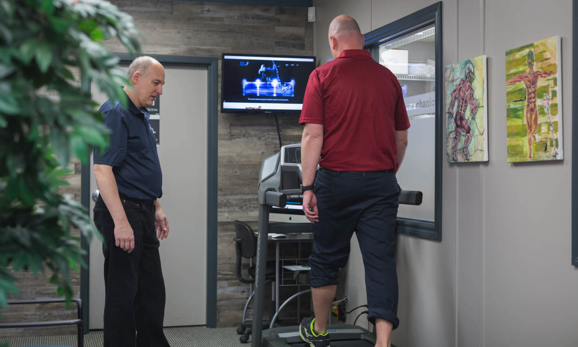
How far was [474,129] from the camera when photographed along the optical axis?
220cm

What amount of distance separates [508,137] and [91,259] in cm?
303

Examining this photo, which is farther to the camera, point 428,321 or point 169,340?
point 169,340

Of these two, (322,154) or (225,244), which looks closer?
(322,154)

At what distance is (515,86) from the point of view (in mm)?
1981

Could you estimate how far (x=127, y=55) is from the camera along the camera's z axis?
12.2 ft

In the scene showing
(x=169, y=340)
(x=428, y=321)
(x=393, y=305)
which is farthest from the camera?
(x=169, y=340)

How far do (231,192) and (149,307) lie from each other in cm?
165

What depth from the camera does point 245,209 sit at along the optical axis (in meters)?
3.93

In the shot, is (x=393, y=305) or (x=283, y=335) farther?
(x=283, y=335)

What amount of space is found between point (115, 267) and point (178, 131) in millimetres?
1931

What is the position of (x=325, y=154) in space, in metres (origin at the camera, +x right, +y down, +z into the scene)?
(0.16, -0.08, 2.23)

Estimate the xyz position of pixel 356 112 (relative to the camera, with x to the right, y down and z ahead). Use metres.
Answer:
(0.29, -0.26, 2.16)

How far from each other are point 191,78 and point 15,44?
11.2ft

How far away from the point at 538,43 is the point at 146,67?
5.34 feet

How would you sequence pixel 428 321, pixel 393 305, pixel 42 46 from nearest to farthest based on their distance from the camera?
pixel 42 46 → pixel 393 305 → pixel 428 321

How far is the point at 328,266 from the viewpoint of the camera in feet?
7.45

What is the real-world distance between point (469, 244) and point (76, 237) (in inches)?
75.1

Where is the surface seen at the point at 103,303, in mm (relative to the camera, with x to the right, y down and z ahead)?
(-1396, 982, 3787)

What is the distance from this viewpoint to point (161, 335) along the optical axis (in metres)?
2.38

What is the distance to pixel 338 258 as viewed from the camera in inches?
88.2

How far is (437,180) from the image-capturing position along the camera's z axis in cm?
252

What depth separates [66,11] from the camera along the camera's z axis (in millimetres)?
668
